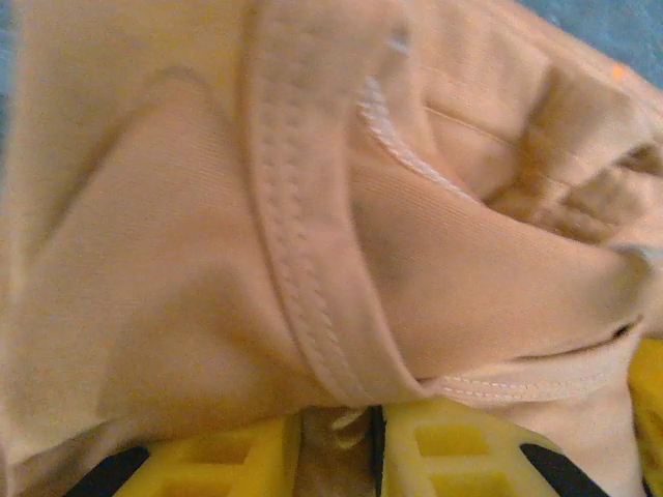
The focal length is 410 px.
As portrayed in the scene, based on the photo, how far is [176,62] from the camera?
0.07 meters

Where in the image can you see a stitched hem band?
(300, 280)

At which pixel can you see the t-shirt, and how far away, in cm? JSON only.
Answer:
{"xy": [155, 259], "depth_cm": 7.2}

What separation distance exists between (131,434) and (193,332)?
0.075 ft

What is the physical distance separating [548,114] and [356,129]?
6.6 centimetres

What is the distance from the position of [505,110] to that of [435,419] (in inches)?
3.19

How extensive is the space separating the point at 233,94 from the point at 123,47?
0.076 feet

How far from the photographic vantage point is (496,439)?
0.07 meters

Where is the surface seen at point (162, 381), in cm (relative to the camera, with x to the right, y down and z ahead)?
(-3.0, 2.4, 7.3)

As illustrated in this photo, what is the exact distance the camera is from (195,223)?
0.235 ft

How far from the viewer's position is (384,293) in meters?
0.08

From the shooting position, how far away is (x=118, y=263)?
0.07m

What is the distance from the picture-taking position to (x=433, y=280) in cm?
8.3

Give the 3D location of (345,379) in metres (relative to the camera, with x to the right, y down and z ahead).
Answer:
(0.004, 0.025, 0.078)

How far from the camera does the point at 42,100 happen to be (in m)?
0.07

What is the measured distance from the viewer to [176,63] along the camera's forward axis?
7.2 cm
